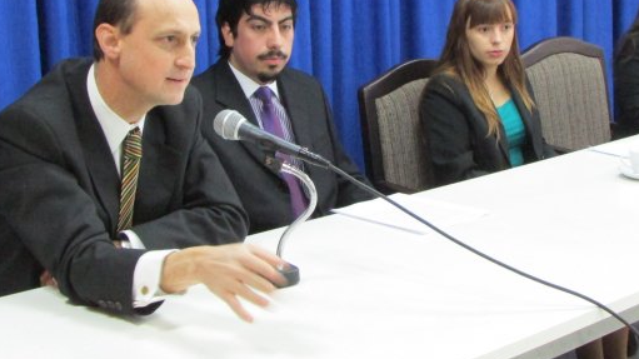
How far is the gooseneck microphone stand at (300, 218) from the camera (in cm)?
133.8
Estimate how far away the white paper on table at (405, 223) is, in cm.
171.5
